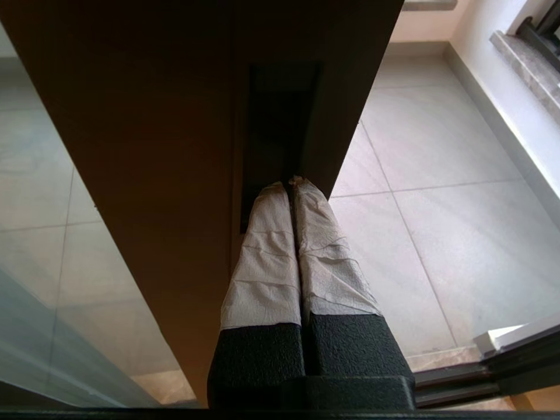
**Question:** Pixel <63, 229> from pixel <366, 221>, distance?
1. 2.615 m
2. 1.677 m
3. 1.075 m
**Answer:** 3. 1.075 m

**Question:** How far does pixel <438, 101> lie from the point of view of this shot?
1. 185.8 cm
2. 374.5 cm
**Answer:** 1. 185.8 cm

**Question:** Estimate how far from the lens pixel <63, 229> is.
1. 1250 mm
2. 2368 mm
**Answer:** 1. 1250 mm

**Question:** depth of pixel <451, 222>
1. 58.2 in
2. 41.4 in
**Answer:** 1. 58.2 in

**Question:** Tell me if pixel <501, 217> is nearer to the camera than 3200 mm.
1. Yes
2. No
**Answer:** 1. Yes

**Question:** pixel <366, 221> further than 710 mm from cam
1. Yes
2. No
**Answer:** 1. Yes

